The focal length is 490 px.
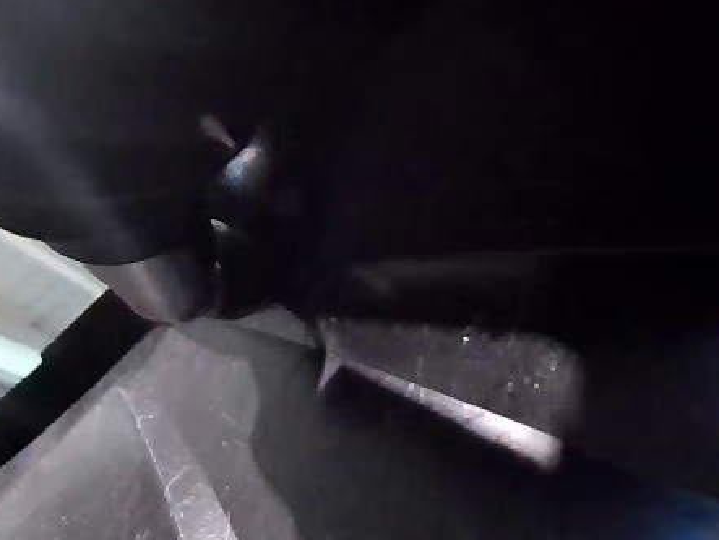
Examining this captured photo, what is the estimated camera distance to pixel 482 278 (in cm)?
7.2

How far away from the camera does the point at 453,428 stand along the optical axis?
2.48 inches

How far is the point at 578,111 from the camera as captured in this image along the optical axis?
66 mm

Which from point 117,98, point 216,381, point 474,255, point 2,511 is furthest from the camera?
point 2,511

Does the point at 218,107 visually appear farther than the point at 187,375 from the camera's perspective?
No

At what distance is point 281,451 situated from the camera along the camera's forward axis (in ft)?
0.26

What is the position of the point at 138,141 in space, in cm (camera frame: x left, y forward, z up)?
(2.2, 5.1, 1.3)

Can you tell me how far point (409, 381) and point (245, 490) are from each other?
32 millimetres

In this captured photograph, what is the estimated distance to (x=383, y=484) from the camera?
0.210ft

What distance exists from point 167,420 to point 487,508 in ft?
0.25

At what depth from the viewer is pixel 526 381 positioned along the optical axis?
0.06 metres

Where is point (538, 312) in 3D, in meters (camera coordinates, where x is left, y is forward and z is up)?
(-0.024, 0.065, -0.006)

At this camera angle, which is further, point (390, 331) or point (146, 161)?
point (390, 331)

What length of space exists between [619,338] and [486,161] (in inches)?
1.22

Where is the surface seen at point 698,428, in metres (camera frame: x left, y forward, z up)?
(-0.035, 0.047, -0.016)

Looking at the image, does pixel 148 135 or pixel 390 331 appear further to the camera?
pixel 390 331

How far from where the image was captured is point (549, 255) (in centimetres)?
6.7

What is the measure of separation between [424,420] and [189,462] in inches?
2.08

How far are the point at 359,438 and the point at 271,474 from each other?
1.6 centimetres

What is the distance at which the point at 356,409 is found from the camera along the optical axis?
2.95 inches

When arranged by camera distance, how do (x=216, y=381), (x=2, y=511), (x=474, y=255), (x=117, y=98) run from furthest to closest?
(x=2, y=511) → (x=216, y=381) → (x=474, y=255) → (x=117, y=98)

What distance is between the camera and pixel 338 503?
67 mm
